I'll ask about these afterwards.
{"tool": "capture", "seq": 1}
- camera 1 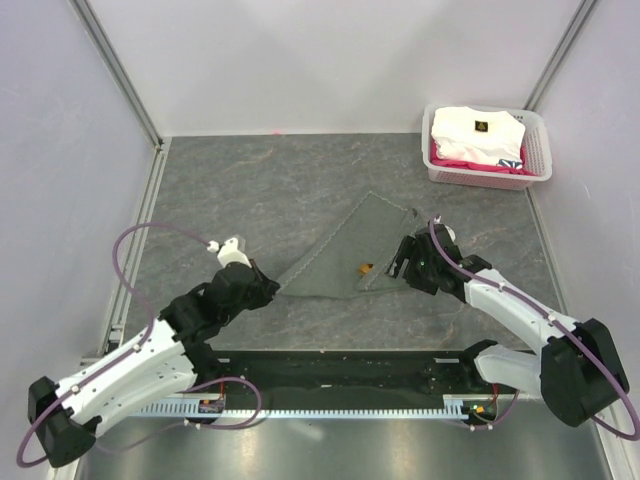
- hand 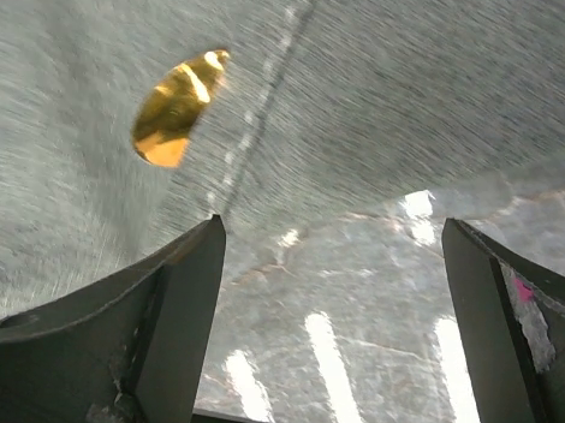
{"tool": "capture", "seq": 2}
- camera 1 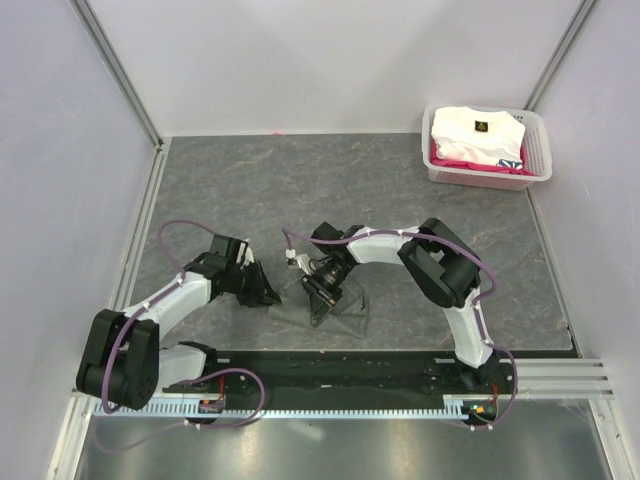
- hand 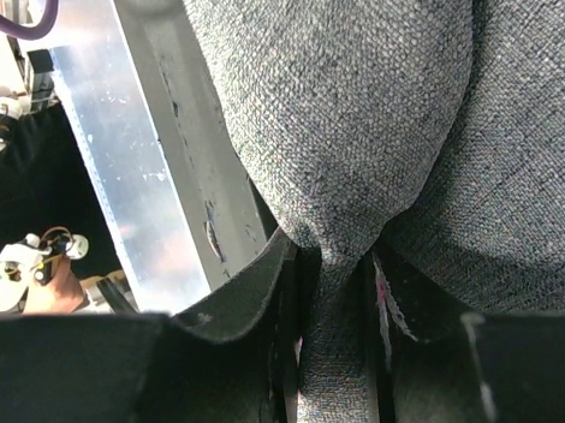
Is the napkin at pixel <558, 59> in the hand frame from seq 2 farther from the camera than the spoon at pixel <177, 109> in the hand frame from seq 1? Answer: no
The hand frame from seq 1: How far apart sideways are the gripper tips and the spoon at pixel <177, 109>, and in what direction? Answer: left: 75 mm
